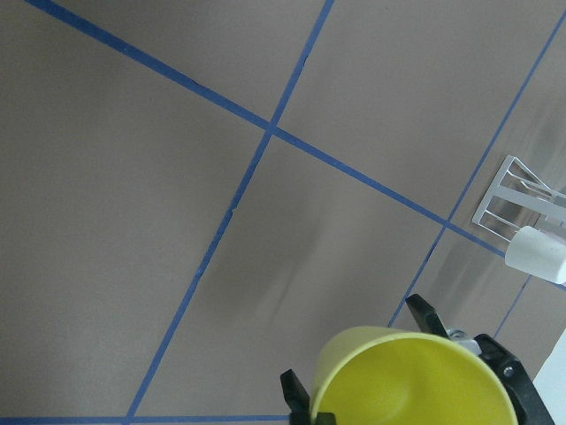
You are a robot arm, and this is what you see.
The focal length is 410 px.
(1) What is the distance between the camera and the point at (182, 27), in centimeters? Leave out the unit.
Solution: 37.5
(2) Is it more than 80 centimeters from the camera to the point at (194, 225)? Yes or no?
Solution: No.
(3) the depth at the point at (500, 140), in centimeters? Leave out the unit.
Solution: 68.7
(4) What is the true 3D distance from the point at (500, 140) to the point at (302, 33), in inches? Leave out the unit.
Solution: 16.9
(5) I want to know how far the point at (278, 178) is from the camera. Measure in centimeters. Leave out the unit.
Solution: 48.9
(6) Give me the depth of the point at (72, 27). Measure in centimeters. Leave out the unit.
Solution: 33.3
